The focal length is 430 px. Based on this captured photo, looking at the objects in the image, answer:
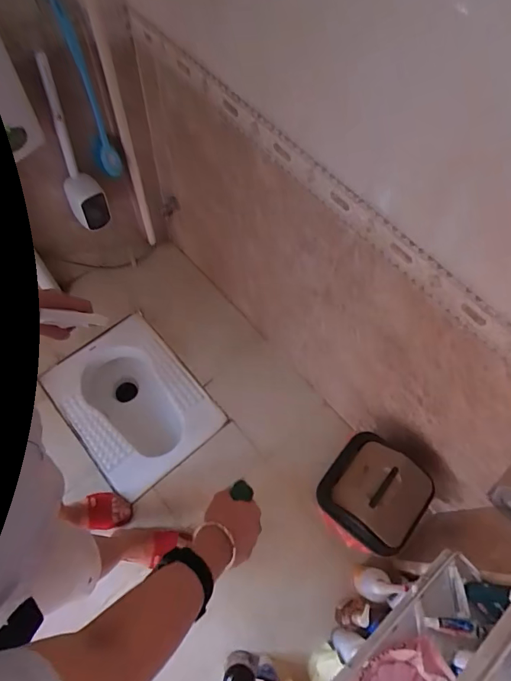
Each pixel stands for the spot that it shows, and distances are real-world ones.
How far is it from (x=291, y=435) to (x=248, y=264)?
0.536 m

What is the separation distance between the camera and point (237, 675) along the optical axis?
37.65 inches

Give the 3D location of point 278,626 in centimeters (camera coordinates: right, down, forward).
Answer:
(6.1, 74.2, 110.4)

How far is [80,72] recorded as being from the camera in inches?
38.85

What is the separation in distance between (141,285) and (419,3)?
121.5 cm

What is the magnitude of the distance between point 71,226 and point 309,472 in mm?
1019

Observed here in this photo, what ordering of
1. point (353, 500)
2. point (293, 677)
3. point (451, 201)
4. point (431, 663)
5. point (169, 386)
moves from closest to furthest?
1. point (451, 201)
2. point (431, 663)
3. point (353, 500)
4. point (293, 677)
5. point (169, 386)

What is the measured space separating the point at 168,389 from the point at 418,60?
1103 mm

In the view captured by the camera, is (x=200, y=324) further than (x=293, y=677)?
Yes

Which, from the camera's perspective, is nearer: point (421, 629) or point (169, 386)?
point (421, 629)

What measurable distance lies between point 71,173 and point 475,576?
52.23 inches

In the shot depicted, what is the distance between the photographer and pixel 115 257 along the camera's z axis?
1.459m

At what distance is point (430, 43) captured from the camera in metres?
0.506

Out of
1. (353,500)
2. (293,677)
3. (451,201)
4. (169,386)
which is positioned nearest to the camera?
(451,201)

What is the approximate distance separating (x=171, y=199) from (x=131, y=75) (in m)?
0.356

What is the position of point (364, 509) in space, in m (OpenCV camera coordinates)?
(0.239, 0.373, 0.936)

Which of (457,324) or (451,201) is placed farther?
(457,324)

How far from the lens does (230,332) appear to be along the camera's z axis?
57.60 inches

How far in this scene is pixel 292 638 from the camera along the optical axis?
3.563 feet

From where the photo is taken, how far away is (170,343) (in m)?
1.480

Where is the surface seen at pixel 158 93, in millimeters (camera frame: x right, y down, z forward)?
(-231, -589, 1011)

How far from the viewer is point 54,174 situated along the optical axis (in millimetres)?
1133

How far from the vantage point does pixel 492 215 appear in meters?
0.588
